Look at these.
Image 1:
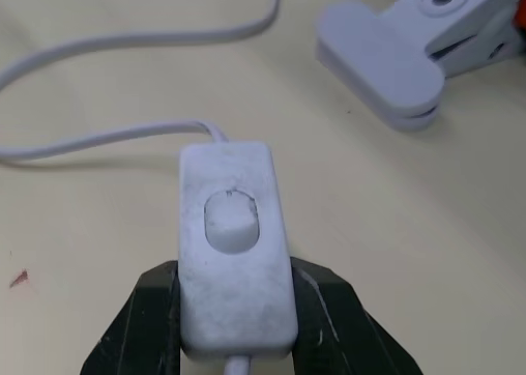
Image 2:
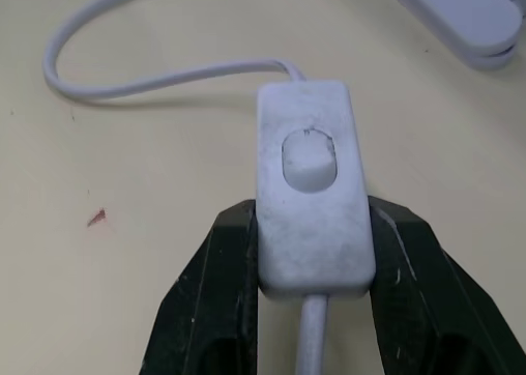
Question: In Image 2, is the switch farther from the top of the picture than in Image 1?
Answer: No.

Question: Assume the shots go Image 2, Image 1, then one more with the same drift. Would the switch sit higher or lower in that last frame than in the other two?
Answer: Lower.

